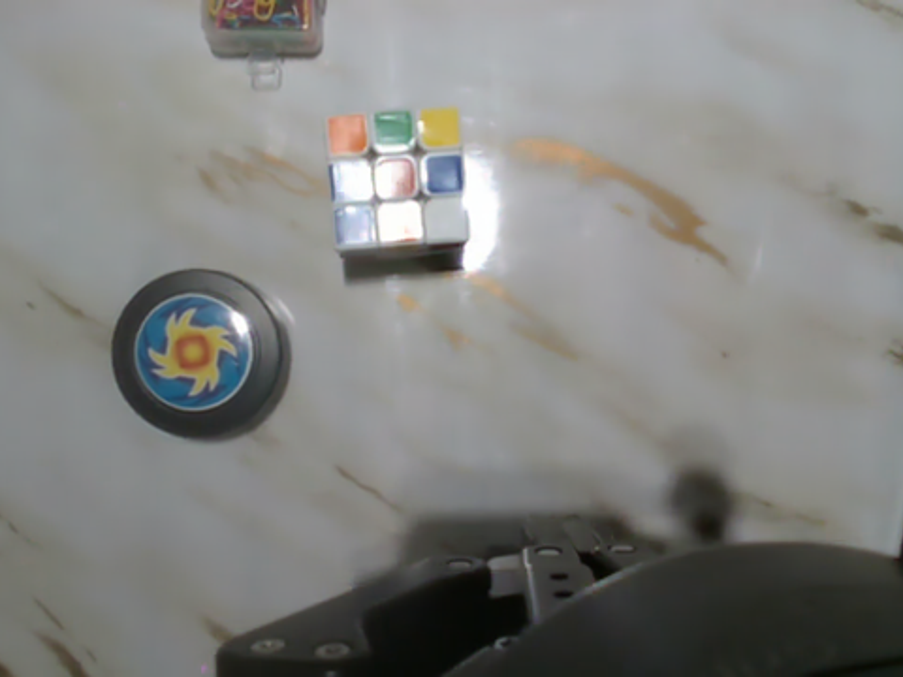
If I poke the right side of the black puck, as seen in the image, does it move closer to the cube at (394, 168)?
no
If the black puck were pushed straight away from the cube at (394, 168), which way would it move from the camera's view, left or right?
left
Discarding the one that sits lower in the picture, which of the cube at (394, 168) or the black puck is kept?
the cube
